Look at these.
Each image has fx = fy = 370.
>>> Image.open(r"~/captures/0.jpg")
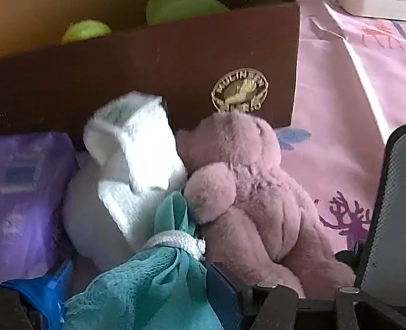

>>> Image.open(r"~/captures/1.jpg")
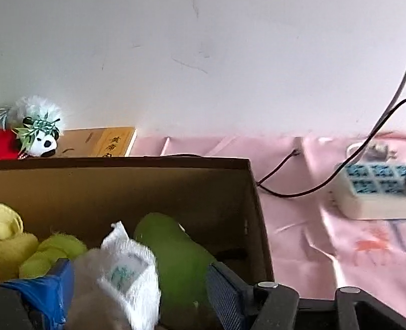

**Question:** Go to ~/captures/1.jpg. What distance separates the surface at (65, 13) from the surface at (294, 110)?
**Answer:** Roughly 42.3 centimeters

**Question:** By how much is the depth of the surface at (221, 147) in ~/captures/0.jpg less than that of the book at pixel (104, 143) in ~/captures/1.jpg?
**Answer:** 38.1 centimeters

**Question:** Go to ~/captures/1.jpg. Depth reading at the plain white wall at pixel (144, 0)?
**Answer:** Roughly 55.2 centimeters

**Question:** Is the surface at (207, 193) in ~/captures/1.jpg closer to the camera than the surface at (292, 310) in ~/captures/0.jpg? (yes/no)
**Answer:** No

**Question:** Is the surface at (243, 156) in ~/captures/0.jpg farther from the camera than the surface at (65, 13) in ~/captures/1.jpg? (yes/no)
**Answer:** No

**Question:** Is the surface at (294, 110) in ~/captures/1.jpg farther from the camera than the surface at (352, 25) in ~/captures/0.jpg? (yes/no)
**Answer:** Yes

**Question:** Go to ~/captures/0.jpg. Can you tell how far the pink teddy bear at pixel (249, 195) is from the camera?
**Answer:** Roughly 21.6 centimeters

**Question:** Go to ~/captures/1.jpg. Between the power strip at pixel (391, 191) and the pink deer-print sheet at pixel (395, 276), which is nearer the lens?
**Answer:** The pink deer-print sheet

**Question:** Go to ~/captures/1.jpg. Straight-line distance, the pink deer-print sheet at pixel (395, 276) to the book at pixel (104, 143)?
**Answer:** Roughly 48.2 centimeters

